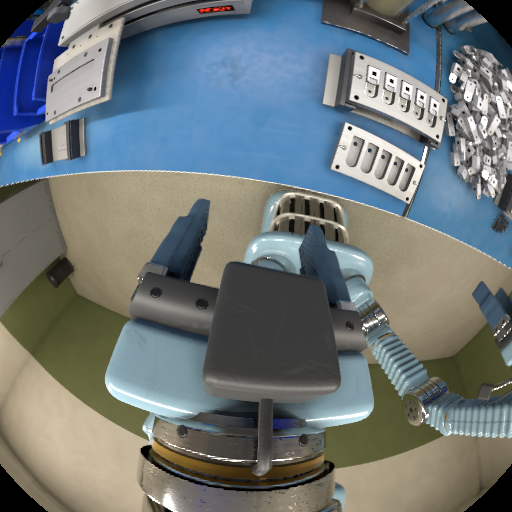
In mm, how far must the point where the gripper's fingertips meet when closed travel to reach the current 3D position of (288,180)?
151

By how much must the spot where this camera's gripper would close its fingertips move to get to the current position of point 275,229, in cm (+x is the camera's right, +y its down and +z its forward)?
(8.0, -8.7, 66.8)

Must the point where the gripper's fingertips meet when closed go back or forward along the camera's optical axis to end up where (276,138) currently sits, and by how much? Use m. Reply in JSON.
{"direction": "forward", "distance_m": 0.083}

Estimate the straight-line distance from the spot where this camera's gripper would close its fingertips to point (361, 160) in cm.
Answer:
18.9

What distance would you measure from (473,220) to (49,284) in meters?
3.586

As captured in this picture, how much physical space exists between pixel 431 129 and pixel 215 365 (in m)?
0.318

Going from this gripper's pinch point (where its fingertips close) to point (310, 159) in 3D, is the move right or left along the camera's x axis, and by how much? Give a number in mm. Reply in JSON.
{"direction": "right", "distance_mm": 75}

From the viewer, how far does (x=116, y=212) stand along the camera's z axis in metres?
1.283

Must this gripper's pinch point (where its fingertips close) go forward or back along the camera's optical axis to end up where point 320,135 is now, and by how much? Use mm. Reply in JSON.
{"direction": "forward", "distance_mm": 71}

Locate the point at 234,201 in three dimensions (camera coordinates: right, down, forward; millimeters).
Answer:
(-126, -320, 1134)

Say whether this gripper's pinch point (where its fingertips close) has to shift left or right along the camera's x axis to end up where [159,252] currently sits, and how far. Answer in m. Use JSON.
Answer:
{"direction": "left", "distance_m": 0.050}

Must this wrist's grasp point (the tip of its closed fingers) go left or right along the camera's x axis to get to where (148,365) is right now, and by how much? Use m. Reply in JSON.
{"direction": "left", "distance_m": 0.033}

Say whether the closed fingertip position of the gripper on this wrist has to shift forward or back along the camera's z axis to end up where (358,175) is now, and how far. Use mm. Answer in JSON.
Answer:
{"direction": "forward", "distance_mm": 78}

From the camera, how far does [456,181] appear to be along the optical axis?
0.204 m

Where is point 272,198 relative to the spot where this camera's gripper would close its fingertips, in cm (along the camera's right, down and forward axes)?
(8.0, -26.1, 79.8)

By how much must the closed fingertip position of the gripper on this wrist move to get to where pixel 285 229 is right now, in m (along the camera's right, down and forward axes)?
(0.116, -0.081, 0.623)

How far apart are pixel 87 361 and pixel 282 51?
9.340 ft

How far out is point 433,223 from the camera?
0.848ft

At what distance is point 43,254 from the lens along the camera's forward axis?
127.5cm

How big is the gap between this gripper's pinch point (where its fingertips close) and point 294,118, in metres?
0.180
